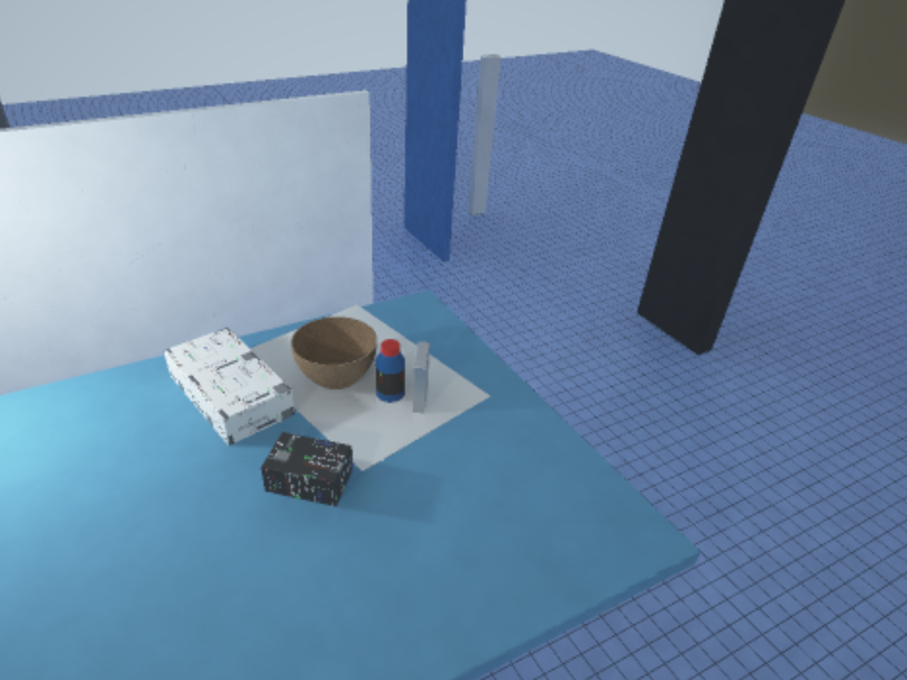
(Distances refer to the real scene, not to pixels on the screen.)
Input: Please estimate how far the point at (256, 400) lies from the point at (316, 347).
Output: 19 cm
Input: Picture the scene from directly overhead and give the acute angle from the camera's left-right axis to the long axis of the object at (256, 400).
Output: 48 degrees
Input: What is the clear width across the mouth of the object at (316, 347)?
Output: 14 cm
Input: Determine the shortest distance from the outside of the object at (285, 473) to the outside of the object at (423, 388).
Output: 15 cm
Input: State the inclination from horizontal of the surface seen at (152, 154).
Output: 90 degrees
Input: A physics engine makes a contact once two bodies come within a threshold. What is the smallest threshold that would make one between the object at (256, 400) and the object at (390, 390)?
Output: 14 cm
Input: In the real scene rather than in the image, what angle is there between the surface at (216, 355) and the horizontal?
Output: 0 degrees
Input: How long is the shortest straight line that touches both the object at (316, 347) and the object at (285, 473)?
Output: 13 cm
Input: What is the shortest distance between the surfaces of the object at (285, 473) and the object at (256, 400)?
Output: 7 cm
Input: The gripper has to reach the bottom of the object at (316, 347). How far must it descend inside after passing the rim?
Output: 7 cm
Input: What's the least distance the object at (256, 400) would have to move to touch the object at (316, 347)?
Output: 4 cm
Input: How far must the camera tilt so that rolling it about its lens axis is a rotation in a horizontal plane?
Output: 55 degrees
